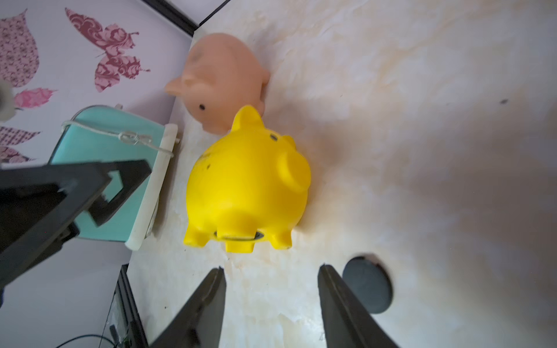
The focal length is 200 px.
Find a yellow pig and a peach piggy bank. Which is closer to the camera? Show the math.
Yellow pig: pixel (250, 175), depth ≈ 14.0 cm
Peach piggy bank: pixel (223, 79), depth ≈ 23.3 cm
Comparison: 14.0 < 23.3
Answer: yellow pig
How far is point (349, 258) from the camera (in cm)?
16.4
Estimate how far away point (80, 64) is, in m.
0.482
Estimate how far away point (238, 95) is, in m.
0.247
